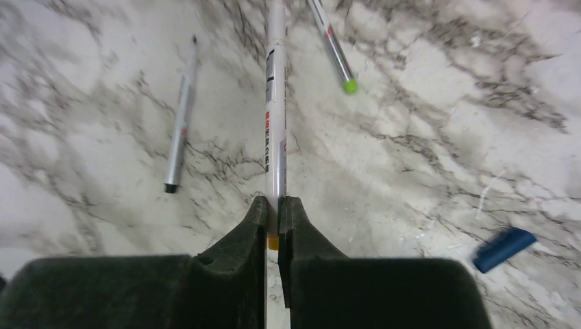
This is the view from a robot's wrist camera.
Operator: What is the depth value of the spot at pixel x=331, y=240? (in m) Round it. Digits only.
Robot: 0.23
Operator: I'm wondering how far the spot at pixel x=227, y=44 is from the spot at pixel x=331, y=240. (in m) Round it. Digits only.
Robot: 0.18
Operator: What's the camera depth reading for the spot at pixel x=100, y=101? (in m) Round it. Digits only.
Robot: 0.27
Operator: Checking: how far is the spot at pixel x=227, y=44 from my camera right now? (in m) Round it. Digits only.
Robot: 0.26
Operator: Is the spot at pixel x=553, y=293 in excess of 0.4 metres from the lens?
Robot: No.
